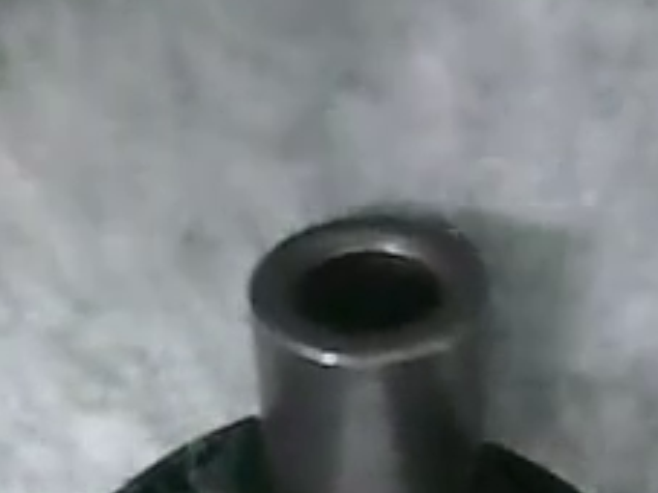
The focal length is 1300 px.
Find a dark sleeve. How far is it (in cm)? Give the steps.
Location: (369, 398)
Edge pixels: (262, 433), (485, 433)
Size in pixels = 485 - 262 = 223 px
Physical size: about 1.8 cm
Depth = focal length * physical size / size in pixels = 1300 * 1.8 / 223 = 10.5 cm
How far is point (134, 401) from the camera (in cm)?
12.5
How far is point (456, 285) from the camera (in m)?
0.102
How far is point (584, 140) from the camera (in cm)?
10.5
